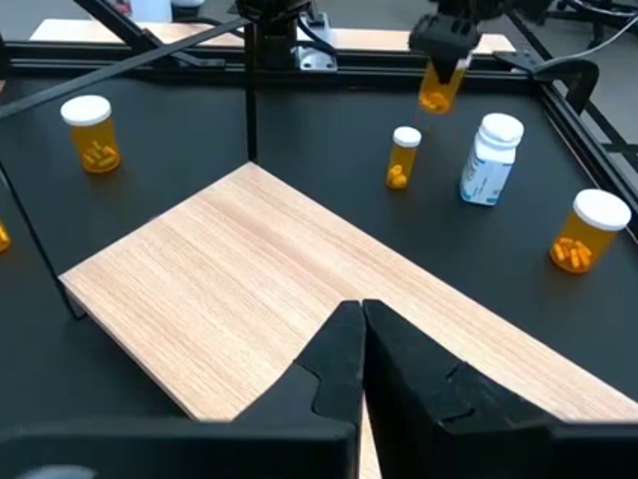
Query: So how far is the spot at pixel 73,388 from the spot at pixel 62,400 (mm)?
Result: 10 millimetres
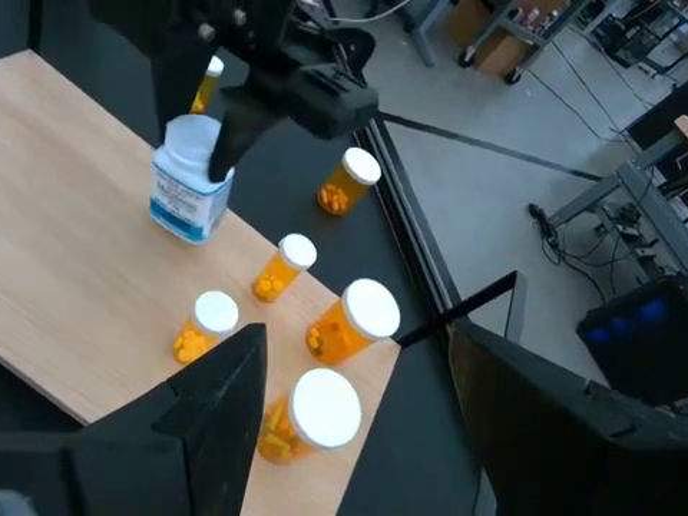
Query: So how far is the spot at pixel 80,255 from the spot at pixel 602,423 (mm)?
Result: 316 millimetres
